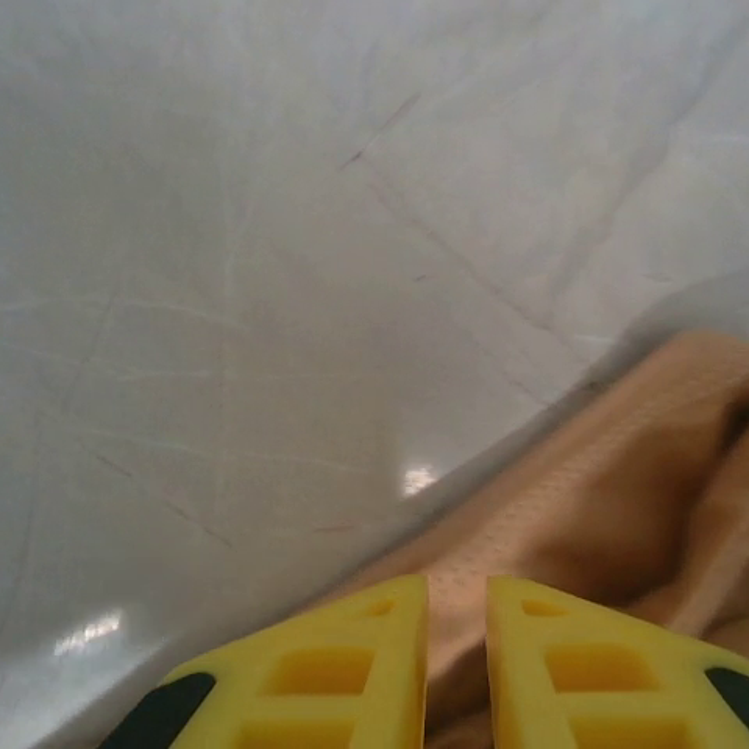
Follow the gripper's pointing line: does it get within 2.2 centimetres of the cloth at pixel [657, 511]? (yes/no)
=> no
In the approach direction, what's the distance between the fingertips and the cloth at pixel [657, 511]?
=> 1.2 inches
